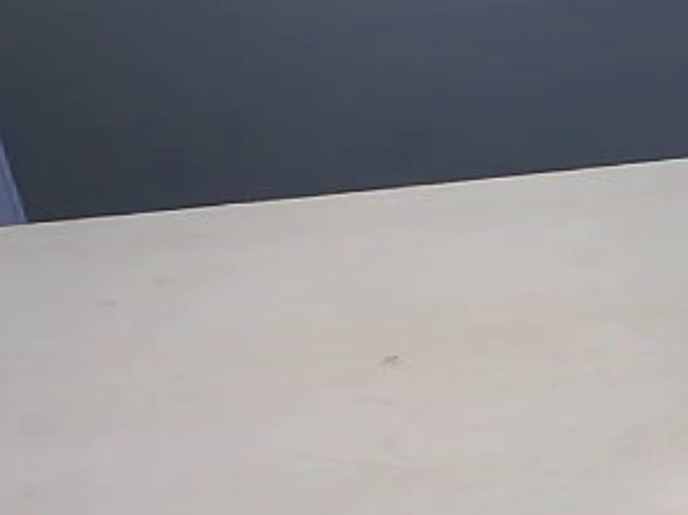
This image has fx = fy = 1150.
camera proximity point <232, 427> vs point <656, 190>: Point <232, 427>
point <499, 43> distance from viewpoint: 1.00 m
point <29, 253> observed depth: 0.69 m
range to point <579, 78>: 1.01 m
